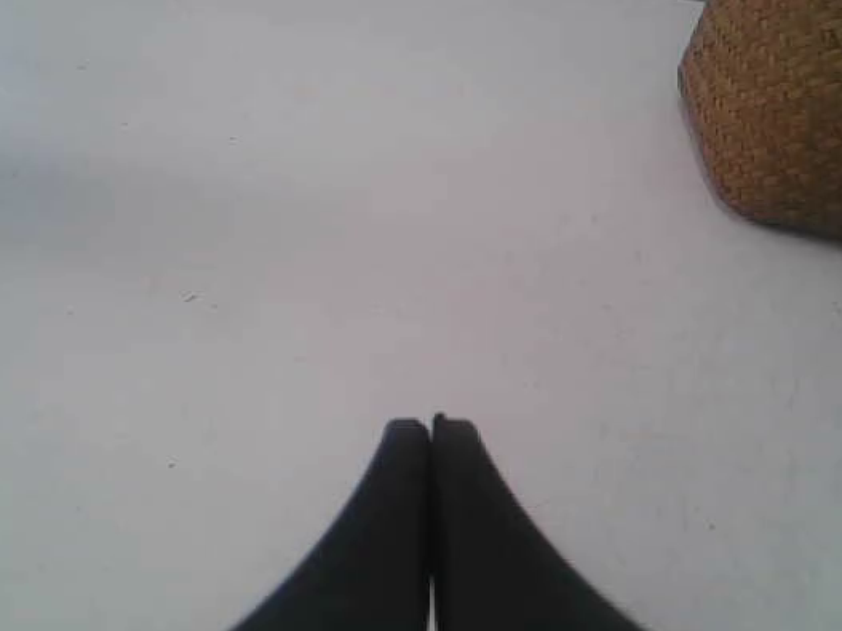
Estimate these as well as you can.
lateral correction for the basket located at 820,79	Right.
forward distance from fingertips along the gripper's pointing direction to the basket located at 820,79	0.293m.
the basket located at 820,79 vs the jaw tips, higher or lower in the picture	Higher.
